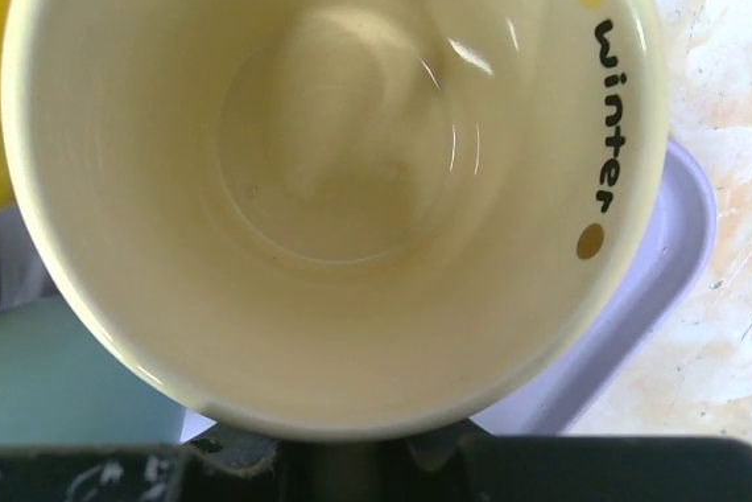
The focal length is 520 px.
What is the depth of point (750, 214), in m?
0.165
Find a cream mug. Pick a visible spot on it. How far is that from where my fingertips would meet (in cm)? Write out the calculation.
Where the fingertips would meet: at (355, 344), depth: about 14.9 cm
Cream mug: at (334, 189), depth: about 14.4 cm
Forward = object depth - fingertip depth = 14.4 - 14.9 = -0.5 cm
Right of the fingertips: about -0.6 cm
Down from the fingertips: about -4.4 cm
Total distance = sqrt(forward^2 + right^2 + down^2) = sqrt((-0.5)^2 + (-0.6)^2 + (-4.4)^2) = 4.5 cm
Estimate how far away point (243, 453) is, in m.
0.068
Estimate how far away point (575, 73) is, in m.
0.078
